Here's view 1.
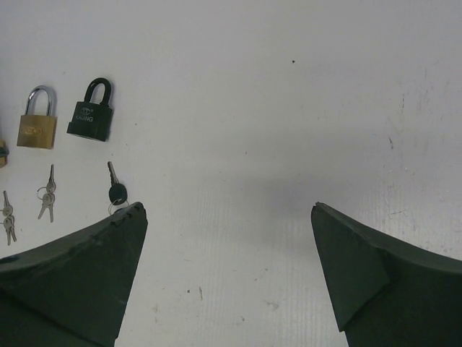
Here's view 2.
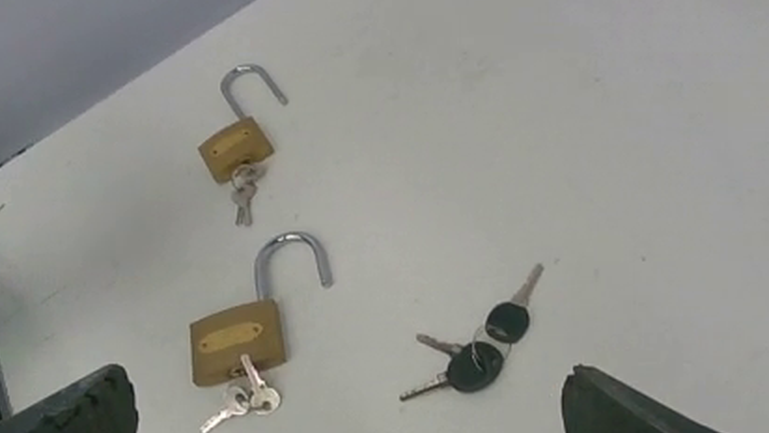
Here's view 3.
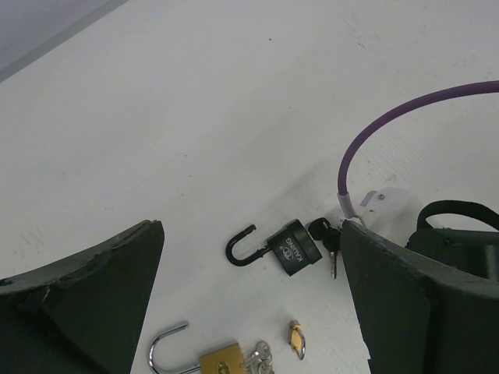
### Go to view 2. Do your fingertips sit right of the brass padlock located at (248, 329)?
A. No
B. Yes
B. Yes

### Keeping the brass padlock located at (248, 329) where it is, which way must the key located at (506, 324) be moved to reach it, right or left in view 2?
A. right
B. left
B. left

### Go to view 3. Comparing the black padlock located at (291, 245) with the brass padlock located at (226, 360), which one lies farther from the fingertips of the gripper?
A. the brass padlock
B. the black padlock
A. the brass padlock

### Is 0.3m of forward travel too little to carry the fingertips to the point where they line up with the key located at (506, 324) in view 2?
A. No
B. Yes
A. No

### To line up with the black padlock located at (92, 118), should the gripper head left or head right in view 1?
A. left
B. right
A. left

